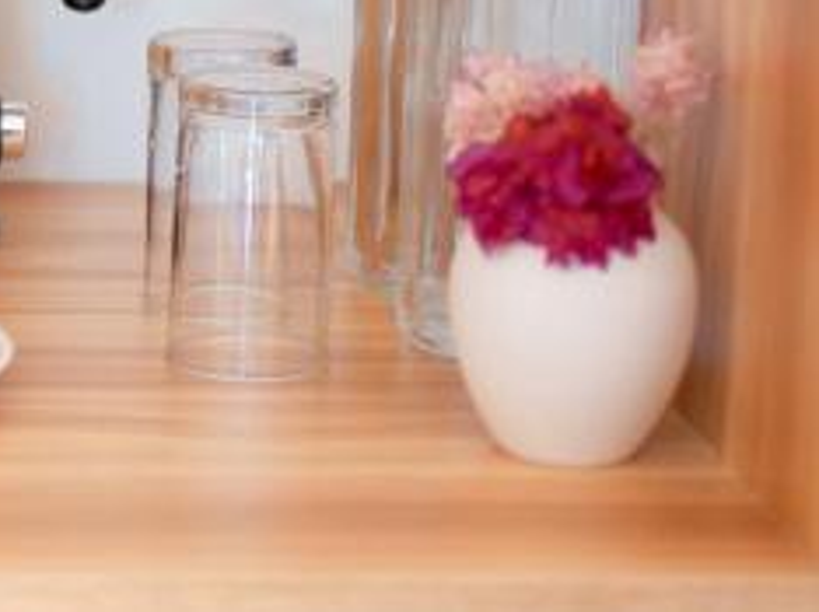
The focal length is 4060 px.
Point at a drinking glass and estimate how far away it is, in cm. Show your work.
Pixel: (253, 225)
Opposite edges: (243, 375), (260, 68)
Apparent size = √((260 − 243)² + (375 − 68)²) = 307 px
Real size ≈ 12.7 cm
Distance from the camera = focal length × real size ÷ apparent size = 4060 × 12.7 ÷ 307 = 168.0 cm
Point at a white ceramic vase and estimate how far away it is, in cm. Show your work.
Pixel: (572, 344)
Opposite edges: (460, 361), (694, 326)
Apparent size = √((694 − 460)² + (361 − 326)²) = 237 px
Real size ≈ 8.4 cm
Distance from the camera = focal length × real size ÷ apparent size = 4060 × 8.4 ÷ 237 = 143.9 cm
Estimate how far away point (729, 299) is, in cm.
146.6
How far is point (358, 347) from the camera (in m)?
1.605
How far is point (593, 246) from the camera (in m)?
1.420
